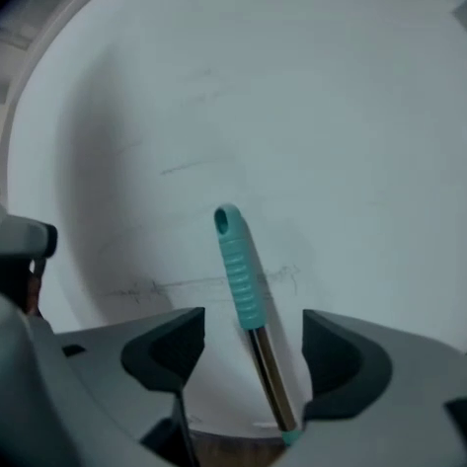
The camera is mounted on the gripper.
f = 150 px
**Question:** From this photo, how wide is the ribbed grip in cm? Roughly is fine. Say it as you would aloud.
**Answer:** two centimetres

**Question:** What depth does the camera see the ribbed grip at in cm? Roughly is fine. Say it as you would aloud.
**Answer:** eleven centimetres

